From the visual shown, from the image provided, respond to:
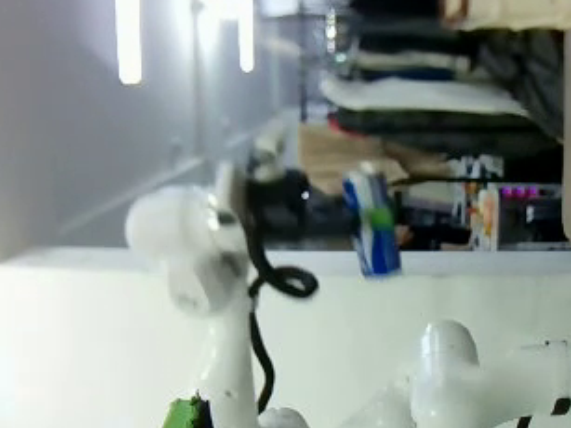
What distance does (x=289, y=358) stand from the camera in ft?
6.86

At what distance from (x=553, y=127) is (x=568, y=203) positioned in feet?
2.46

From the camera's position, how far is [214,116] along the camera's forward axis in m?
4.00

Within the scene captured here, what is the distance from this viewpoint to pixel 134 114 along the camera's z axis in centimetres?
308.7

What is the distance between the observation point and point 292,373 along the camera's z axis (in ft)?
6.89

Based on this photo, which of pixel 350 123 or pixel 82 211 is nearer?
pixel 350 123

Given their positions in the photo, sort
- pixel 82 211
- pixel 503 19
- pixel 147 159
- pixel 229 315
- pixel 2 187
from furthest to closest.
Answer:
pixel 147 159 > pixel 82 211 > pixel 2 187 > pixel 229 315 > pixel 503 19

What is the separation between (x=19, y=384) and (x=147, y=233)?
61.97 inches

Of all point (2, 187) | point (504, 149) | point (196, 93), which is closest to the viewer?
point (504, 149)

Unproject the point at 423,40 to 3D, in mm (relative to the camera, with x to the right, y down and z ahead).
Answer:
(401, -517, 1931)

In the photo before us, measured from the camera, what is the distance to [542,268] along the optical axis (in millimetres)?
1912

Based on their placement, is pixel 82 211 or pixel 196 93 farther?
pixel 196 93

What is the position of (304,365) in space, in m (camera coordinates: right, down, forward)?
(0.052, 0.475, 2.089)

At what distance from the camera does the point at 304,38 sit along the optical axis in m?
4.05

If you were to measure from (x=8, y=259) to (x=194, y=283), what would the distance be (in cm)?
153.7

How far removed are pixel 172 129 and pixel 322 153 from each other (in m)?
1.64

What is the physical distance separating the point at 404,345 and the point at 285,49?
269.6 cm

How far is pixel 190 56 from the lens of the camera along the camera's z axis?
3.69 metres

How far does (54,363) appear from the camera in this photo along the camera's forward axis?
2.08 metres

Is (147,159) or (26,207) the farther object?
(147,159)

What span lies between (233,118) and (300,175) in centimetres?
348.0

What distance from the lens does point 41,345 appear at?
81.55 inches

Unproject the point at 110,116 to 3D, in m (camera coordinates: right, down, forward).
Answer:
(-0.763, -0.415, 2.855)
